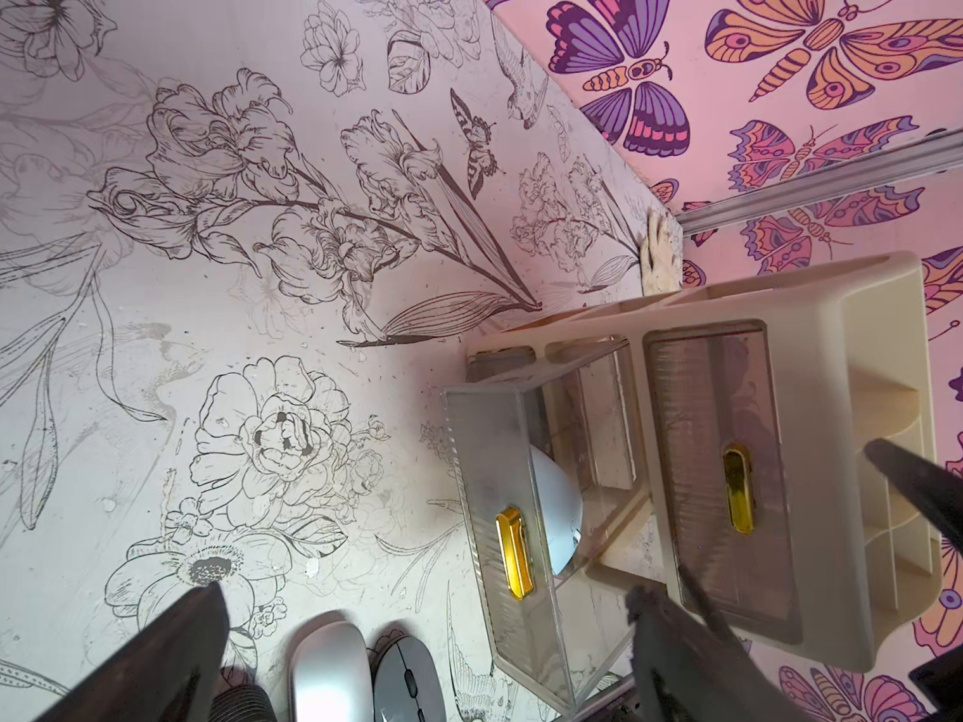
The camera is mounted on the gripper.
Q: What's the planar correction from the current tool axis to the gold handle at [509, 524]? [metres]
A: To center the gold handle at [509, 524] on the tool axis, the gripper moves 0.05 m to the right and 0.09 m down.
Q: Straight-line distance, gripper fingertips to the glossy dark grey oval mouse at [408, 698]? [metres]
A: My estimate: 0.27 m.
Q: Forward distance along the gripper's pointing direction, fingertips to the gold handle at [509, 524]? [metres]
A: Around 0.12 m forward.
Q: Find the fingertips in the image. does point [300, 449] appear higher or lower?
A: Point [300, 449] is higher in the image.
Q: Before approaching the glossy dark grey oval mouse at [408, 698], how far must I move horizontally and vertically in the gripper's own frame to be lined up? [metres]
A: It's 0.01 m to the left and 0.25 m down in the gripper's frame.
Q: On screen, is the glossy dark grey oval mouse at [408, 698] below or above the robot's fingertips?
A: The glossy dark grey oval mouse at [408, 698] appears below the robot's fingertips in the picture.
